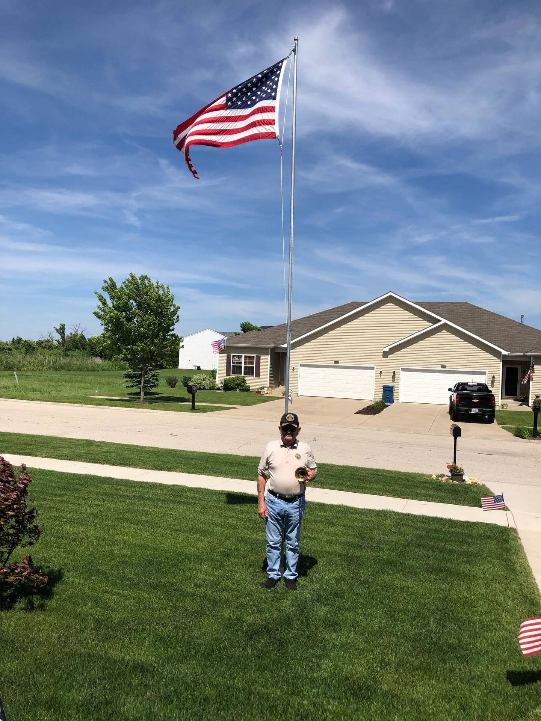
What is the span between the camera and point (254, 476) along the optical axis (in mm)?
12023

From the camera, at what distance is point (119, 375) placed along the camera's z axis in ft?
194

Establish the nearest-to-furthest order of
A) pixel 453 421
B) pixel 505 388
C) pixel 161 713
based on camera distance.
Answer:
1. pixel 161 713
2. pixel 453 421
3. pixel 505 388

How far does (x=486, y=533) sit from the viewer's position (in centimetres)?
827

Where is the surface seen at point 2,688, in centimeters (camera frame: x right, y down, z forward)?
(-185, 226, 389)

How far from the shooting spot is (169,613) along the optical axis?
5.17 m

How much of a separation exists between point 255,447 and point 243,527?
8471 millimetres

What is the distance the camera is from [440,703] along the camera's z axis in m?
3.99

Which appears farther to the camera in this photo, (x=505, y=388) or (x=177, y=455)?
(x=505, y=388)

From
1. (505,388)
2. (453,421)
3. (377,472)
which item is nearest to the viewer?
(377,472)

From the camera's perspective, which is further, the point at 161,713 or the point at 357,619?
the point at 357,619

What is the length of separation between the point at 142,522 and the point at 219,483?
341 centimetres

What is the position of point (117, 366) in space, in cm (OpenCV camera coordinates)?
(-1887, 72, 6975)

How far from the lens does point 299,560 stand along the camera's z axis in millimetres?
6816

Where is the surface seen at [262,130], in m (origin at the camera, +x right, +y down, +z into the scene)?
(-0.16, -4.58, 11.22)

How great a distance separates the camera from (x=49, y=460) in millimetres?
13086

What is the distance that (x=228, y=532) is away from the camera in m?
7.73

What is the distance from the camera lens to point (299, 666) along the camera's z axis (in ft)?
14.4

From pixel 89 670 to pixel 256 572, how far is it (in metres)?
2.43

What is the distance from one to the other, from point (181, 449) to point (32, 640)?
11.2 meters

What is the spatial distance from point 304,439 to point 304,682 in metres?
14.7

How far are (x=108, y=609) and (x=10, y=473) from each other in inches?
61.0
